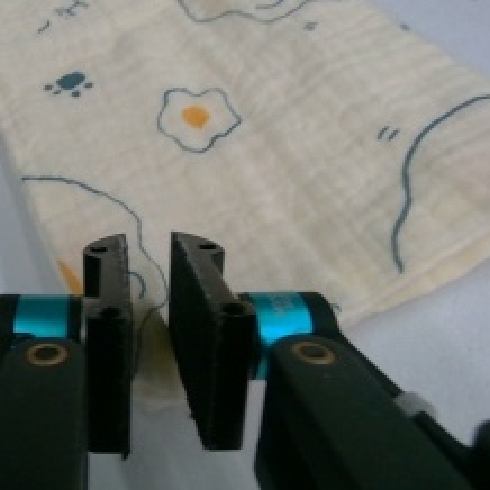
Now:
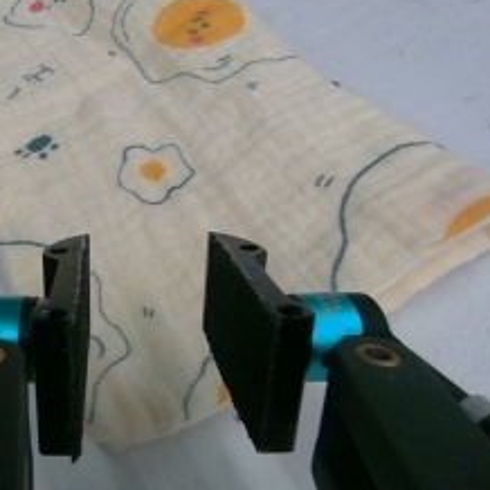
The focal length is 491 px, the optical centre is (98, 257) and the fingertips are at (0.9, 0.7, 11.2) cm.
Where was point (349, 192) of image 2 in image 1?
[415, 146]
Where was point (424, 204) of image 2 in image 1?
out of view
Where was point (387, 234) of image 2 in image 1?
[458, 194]
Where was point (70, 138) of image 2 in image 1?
[106, 77]
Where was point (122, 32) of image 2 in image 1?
out of view
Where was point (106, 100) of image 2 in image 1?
[146, 38]
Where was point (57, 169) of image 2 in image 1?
[91, 108]
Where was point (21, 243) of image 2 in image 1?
[50, 179]
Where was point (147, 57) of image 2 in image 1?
out of view
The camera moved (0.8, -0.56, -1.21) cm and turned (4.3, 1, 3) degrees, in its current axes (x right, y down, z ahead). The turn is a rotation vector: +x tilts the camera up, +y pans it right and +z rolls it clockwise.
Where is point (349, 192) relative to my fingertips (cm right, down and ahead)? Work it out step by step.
Same point in image 1: (415, 146)
Lens distortion: small
Corrected for the turn = (415, 146) rotated by (-4.3, -1, -3) degrees = (393, 169)
Parallax in x = 393 - 349 = 44 px
Pixels from centre = 393 - 98 = 295 px
Depth = (focal length * move right - pixels from centre * move ahead) / parallax = (491 * 0.8 - 295 * (-1.21)) / 44 = (392.8 - (-356.95)) / 44 = 749.75 / 44 = 17.0 cm
Right of the camera = (x - centre x) * depth / focal length = (349 - 98) * 17.0 / 491 = 8.7 cm
Down from the camera = (y - centre y) * depth / focal length = (192 - 257) * 17.0 / 491 = -2.3 cm
Offset = (right, down, depth) - fingertips = (8.7, -2.3, 17.0) - (0.9, 0.7, 11.2) = (7.8, -3.0, 5.8) cm
Between the fingers? no
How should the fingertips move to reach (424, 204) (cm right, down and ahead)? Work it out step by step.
Same point in image 1: out of view, so can't triangulate
Estimated depth ≈ 15.8 cm
Right of the camera = (x - centre x) * depth / focal length = (424 - 98) * 15.8 / 491 = 10.5 cm
Down from the camera = (y - centre y) * depth / focal length = (204 - 257) * 15.8 / 491 = -1.7 cm
Offset = (right, down, depth) - fingertips = (10.5, -1.7, 15.8) - (0.9, 0.7, 11.2) = (9.6, -2.4, 4.6) cm
Between the fingers? no
